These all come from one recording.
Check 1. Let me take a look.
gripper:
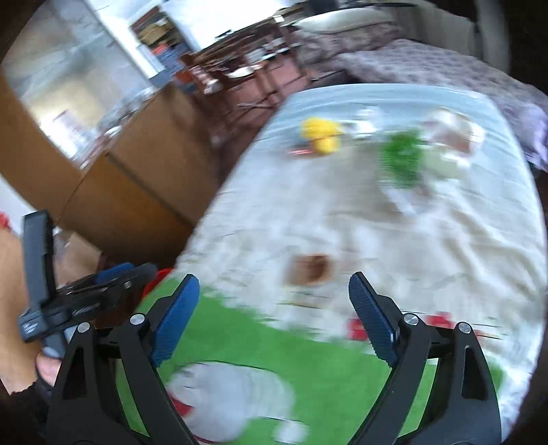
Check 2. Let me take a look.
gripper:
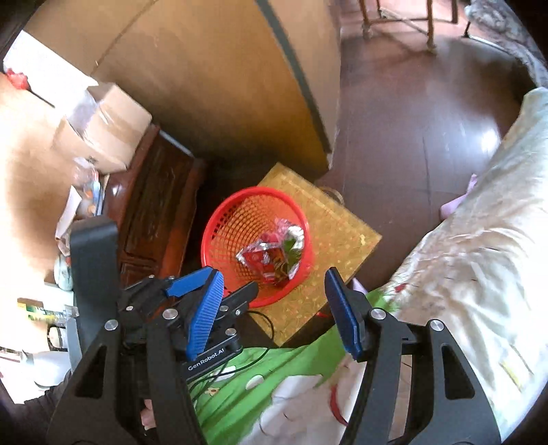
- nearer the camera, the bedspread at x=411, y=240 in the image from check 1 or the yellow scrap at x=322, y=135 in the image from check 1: bedspread
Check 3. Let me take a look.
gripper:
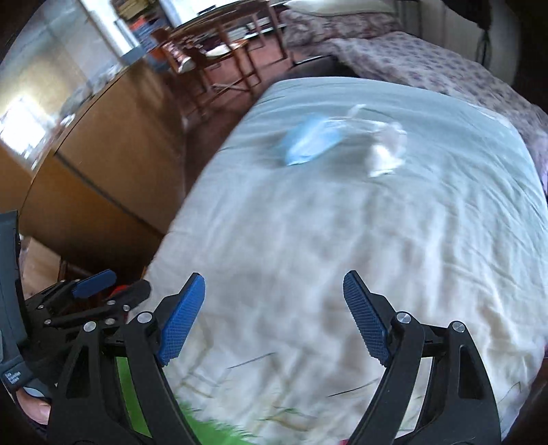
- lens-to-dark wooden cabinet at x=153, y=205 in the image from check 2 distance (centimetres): 52.8
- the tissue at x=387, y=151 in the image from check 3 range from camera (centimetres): 17.3
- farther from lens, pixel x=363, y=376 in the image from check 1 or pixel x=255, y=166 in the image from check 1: pixel x=255, y=166 in the image from check 1
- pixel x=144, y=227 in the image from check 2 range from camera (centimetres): 50.5
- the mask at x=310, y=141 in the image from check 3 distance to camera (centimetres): 20.2
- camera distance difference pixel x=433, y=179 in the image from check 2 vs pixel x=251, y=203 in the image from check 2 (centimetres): 11.5
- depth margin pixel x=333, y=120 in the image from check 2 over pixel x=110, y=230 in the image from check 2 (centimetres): 53.4
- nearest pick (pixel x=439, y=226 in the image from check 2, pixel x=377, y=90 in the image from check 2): pixel x=439, y=226 in the image from check 2
